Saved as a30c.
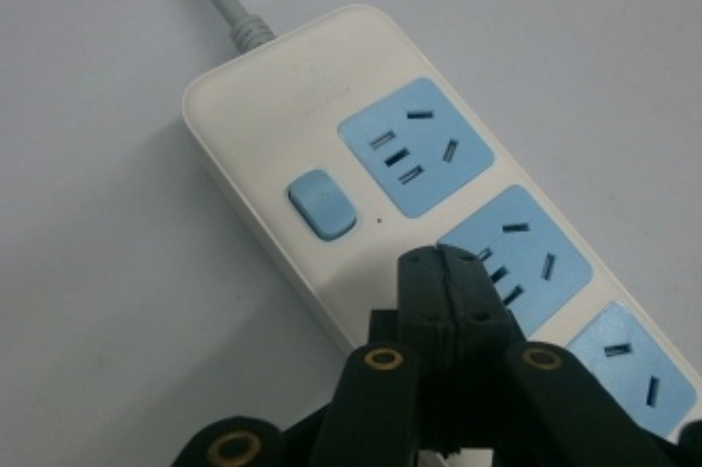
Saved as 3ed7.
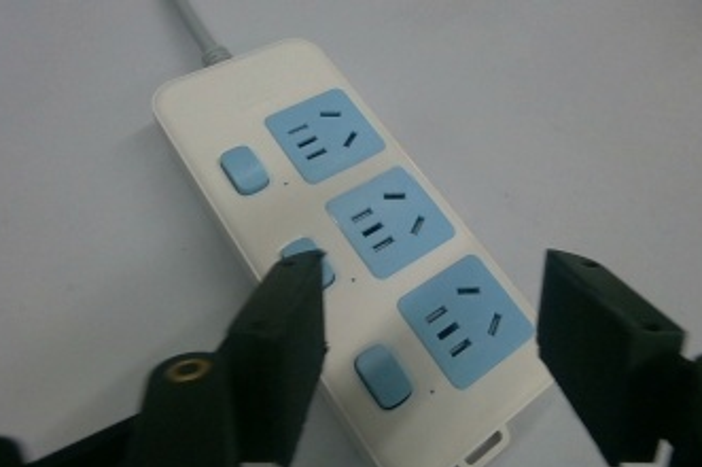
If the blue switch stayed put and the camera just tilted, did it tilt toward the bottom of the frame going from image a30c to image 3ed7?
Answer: no
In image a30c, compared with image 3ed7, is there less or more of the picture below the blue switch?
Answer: more
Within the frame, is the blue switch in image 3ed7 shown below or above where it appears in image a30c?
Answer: below
